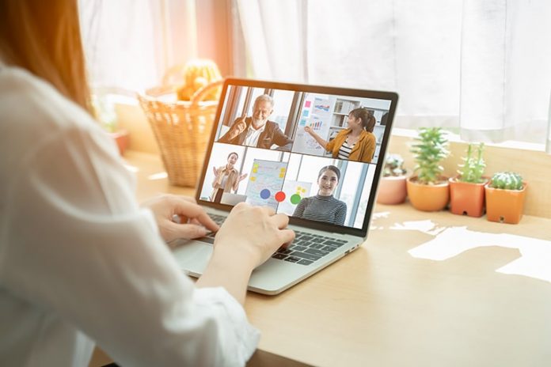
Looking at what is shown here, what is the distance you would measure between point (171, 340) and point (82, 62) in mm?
318

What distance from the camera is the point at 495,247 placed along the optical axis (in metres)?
1.17

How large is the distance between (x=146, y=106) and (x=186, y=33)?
36cm

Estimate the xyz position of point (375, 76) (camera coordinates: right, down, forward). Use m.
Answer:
(0.21, -0.23, 1.40)

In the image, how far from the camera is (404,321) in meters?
0.90

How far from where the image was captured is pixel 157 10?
179 centimetres

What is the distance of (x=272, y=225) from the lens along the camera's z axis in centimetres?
106

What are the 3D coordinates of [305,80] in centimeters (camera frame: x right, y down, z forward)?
(7, -23, 148)

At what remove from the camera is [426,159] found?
137 centimetres

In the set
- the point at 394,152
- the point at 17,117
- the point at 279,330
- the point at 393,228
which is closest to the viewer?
the point at 17,117

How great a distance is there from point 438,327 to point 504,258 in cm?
30

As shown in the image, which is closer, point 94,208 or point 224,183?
point 94,208

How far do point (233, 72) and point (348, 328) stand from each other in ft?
3.07

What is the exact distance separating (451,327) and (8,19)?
658 millimetres

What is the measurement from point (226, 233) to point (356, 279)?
0.73 feet

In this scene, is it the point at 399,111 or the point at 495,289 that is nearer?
the point at 495,289

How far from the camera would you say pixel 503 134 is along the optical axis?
1.27 m

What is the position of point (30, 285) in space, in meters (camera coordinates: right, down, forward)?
(-0.23, 0.10, 0.62)

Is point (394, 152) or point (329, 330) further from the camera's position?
point (394, 152)

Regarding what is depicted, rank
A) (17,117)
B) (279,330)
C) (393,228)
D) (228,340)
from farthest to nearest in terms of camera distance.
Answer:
(393,228) → (279,330) → (228,340) → (17,117)

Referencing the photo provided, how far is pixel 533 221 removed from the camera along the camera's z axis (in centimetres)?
131

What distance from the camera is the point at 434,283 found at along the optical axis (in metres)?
1.02

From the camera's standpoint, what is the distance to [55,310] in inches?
24.7
